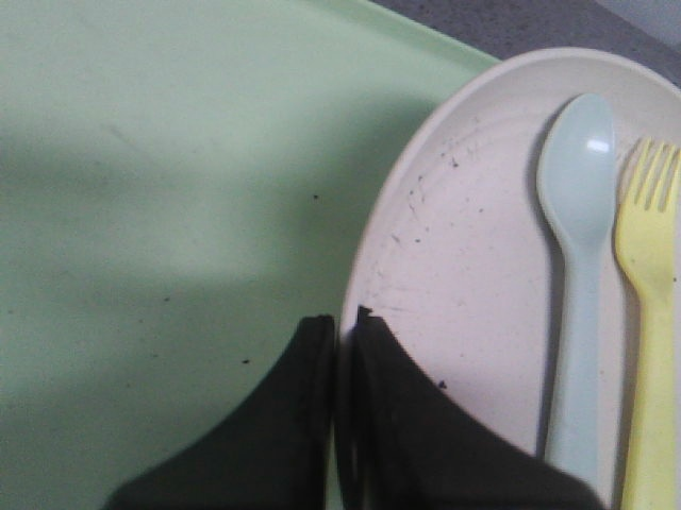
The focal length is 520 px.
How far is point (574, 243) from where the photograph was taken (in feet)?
0.614

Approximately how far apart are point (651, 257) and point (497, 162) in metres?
0.079

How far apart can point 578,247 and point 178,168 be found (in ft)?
0.469

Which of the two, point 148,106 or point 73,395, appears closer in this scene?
point 73,395

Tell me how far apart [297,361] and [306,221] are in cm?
10.7

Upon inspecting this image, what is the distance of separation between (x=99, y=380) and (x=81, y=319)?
0.018 m

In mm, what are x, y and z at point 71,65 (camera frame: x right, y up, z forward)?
(-84, 52, 165)

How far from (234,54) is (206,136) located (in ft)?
0.125

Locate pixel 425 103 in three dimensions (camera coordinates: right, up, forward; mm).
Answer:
(41, 63, 257)

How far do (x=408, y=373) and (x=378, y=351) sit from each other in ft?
0.037

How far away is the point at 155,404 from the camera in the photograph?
0.506ft

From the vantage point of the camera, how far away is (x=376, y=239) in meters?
0.133

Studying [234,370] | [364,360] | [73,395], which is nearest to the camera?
[364,360]

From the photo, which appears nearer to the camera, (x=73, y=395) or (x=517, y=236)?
(x=73, y=395)

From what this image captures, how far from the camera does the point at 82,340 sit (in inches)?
5.81

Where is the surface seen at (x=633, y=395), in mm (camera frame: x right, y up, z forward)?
(110, -62, 199)

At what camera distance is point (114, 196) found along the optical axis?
6.39 inches

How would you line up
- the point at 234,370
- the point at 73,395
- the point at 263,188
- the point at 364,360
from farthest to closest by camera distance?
1. the point at 263,188
2. the point at 234,370
3. the point at 73,395
4. the point at 364,360

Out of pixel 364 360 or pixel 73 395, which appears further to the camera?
pixel 73 395

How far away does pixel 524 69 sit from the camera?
0.154m

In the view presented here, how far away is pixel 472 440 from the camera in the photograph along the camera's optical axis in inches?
2.77

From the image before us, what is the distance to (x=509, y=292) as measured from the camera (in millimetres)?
176

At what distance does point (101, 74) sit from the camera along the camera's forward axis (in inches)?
6.68
